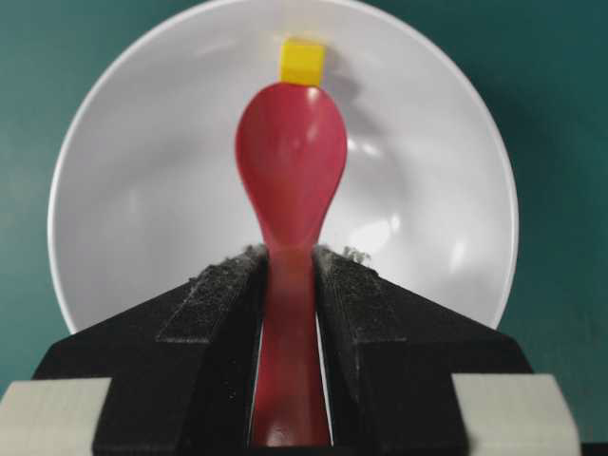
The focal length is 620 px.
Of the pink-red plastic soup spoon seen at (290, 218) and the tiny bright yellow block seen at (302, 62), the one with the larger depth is the tiny bright yellow block.
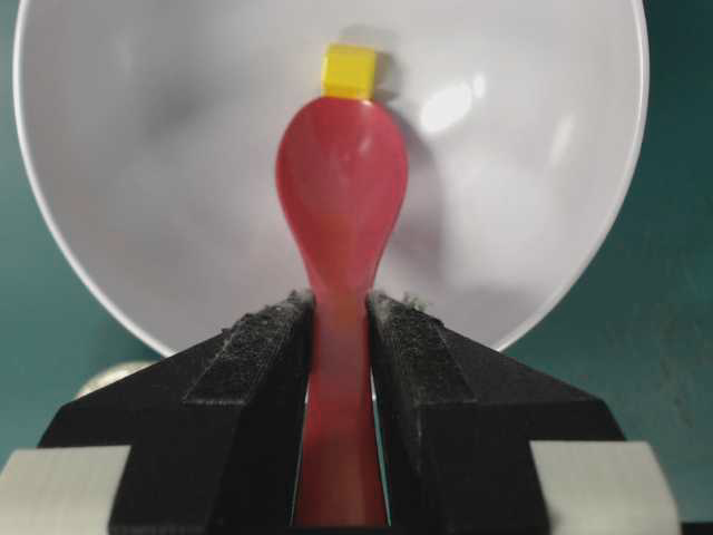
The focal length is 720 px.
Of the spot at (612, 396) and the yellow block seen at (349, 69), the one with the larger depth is the spot at (612, 396).
